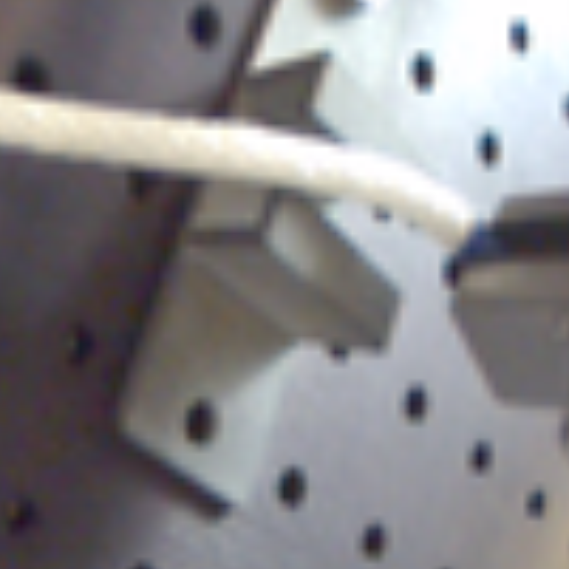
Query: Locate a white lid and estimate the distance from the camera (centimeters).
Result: I can't answer that: there isn't a white lid in the photo.
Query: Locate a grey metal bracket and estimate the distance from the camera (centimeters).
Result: [259, 292], 15.7 centimeters
